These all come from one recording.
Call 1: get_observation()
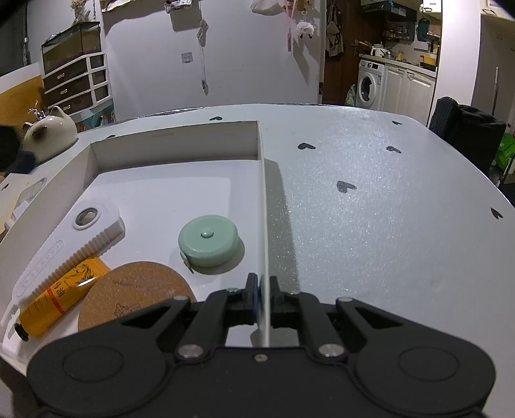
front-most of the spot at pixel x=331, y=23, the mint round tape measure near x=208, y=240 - the mint round tape measure near x=208, y=240
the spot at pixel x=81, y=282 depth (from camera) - 15.8 centimetres
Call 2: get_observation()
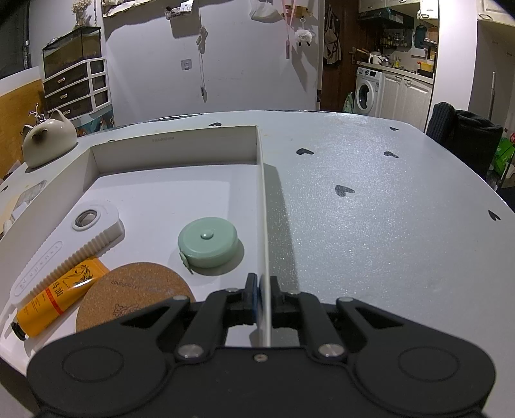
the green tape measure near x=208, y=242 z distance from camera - 19.1 centimetres
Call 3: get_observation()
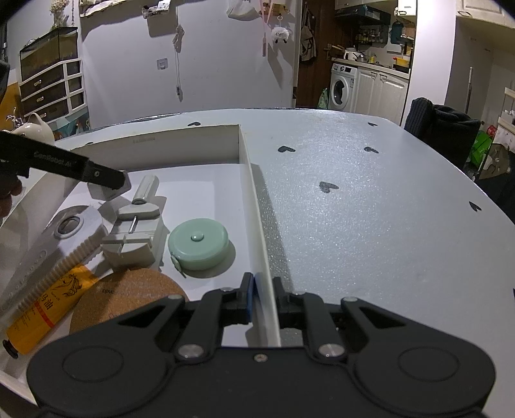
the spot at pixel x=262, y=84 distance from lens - 110.8 centimetres
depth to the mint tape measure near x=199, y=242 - 18.8 centimetres
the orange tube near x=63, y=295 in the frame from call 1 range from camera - 14.2 centimetres
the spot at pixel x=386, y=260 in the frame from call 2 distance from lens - 19.4 centimetres
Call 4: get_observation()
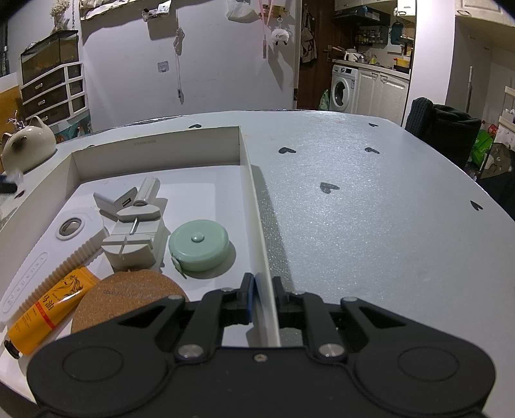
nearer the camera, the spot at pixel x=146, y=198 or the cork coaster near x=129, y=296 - the cork coaster near x=129, y=296
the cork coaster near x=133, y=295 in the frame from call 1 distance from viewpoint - 15.5 centimetres
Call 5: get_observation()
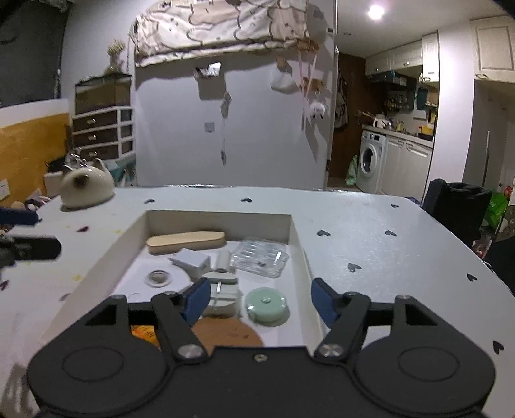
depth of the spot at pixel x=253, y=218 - 42.8 centimetres
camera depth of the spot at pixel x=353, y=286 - 33.3 centimetres
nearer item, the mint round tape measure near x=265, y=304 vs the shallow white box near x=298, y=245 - the mint round tape measure
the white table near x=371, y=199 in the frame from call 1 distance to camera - 25.8 centimetres
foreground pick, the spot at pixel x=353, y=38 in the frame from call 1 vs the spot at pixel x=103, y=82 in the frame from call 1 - the spot at pixel x=103, y=82 in the frame from call 1
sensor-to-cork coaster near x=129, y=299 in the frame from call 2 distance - 15.1 centimetres
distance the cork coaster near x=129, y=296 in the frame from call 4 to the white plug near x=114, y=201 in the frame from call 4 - 11.5 centimetres
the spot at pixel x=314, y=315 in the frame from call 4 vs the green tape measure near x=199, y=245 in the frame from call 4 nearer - the spot at pixel x=314, y=315 in the frame from call 4
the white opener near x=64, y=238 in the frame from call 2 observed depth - 18.6 centimetres
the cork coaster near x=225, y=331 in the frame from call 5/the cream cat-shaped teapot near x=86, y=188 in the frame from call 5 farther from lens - the cream cat-shaped teapot
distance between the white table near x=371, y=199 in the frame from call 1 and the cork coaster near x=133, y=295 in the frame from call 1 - 25.7 centimetres
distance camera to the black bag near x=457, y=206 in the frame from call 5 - 60.1 centimetres
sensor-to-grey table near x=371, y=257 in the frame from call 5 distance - 40.3 centimetres
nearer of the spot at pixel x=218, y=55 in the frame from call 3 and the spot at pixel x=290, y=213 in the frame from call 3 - the spot at pixel x=290, y=213 in the frame from call 3
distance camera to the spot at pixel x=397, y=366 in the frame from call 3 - 4.5 centimetres
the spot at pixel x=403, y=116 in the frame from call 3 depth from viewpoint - 162.3 centimetres
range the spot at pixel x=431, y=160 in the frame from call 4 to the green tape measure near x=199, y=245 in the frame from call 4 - 46.2 centimetres
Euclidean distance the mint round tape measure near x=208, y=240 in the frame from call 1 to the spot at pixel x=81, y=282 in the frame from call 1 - 12.3 centimetres
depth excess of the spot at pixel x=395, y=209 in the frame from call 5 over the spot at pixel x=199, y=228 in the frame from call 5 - 18.4 centimetres
